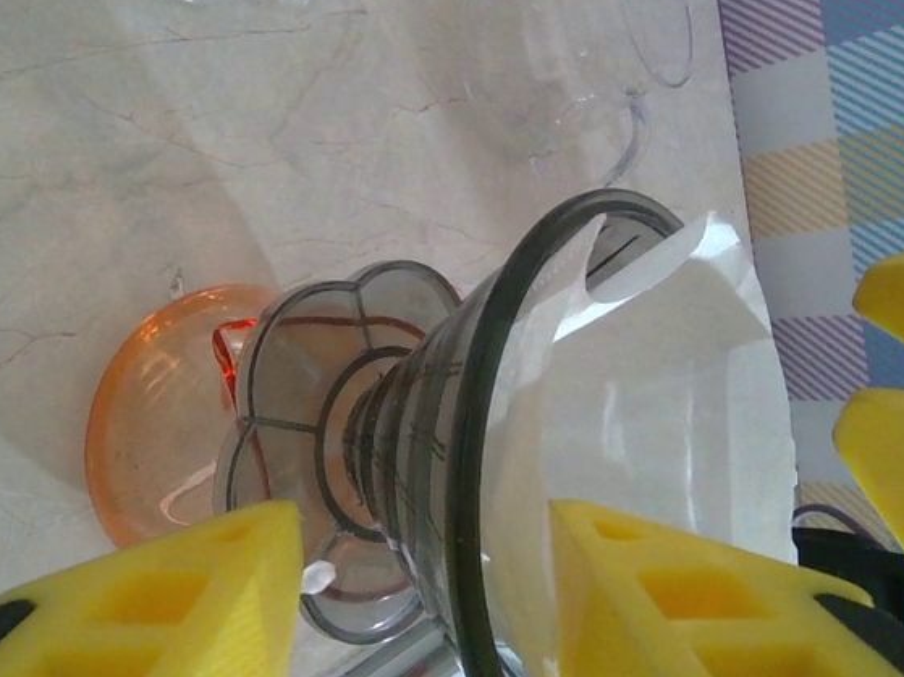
(1) If one sentence says the orange dish at pixel (151, 420) is not left of centre and another says the orange dish at pixel (151, 420) is not right of centre, which sentence is wrong, the first or the second?
Solution: The first.
(2) To set a cup down right next to the orange dish at pixel (151, 420), which side of the image should it go on, left or right?
Solution: Left.
